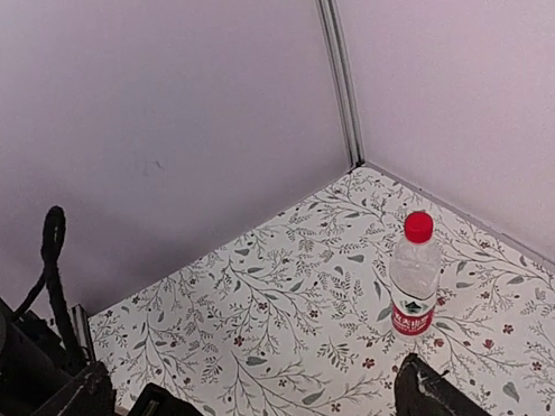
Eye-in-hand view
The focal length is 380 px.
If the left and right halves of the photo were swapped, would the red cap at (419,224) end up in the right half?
no
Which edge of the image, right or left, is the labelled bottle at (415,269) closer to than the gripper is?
right
